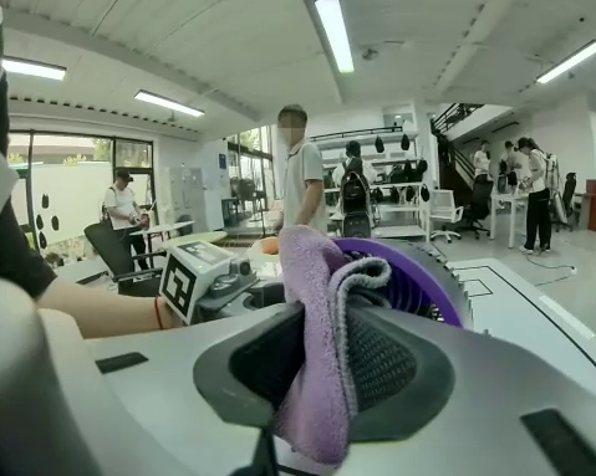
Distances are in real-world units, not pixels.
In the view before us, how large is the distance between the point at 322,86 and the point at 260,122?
166.1cm

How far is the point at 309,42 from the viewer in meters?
1.566

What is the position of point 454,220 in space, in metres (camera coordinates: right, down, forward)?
(2.379, -0.201, 2.268)

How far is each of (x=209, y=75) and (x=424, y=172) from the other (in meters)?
3.664

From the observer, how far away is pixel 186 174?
3908 millimetres

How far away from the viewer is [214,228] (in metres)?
4.836

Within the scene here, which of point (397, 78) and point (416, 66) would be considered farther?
point (397, 78)

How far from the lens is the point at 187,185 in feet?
13.030

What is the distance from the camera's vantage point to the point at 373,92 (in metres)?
2.724

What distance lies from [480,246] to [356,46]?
3.373 meters

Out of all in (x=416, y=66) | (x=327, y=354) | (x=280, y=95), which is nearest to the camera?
(x=327, y=354)

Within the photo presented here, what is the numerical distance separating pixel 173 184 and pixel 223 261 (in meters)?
4.474

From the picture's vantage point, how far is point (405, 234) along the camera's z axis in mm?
2930

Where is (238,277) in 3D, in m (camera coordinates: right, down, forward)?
(-0.070, 0.047, 0.220)

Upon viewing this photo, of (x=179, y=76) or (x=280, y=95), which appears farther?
(x=280, y=95)

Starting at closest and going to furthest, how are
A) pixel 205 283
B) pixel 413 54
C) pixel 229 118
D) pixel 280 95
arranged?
pixel 205 283
pixel 413 54
pixel 280 95
pixel 229 118

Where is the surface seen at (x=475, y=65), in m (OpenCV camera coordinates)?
(2.610, -2.549, 1.300)

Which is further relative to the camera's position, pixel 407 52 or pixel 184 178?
pixel 184 178

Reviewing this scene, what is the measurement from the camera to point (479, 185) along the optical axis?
2214mm

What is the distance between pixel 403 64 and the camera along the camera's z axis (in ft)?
5.890

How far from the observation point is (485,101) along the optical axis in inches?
73.83

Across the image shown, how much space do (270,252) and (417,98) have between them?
3746 mm

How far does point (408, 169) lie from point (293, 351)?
3188 mm
